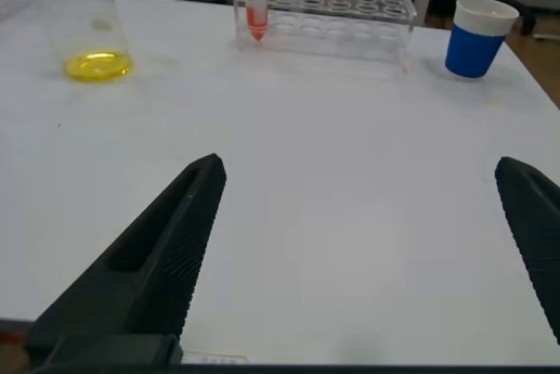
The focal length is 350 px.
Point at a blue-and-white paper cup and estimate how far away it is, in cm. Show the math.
Location: (484, 16)
Opposite edges: (452, 33), (501, 43)
Size in the image = sqrt((501 - 452)^2 + (43 - 33)^2) = 50 px
Real size: about 6.2 cm
Distance from the camera = focal length * real size / size in the image = 350 * 6.2 / 50 = 43.4 cm
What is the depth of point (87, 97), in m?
0.38
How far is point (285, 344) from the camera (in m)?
0.22
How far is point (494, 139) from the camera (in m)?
0.40
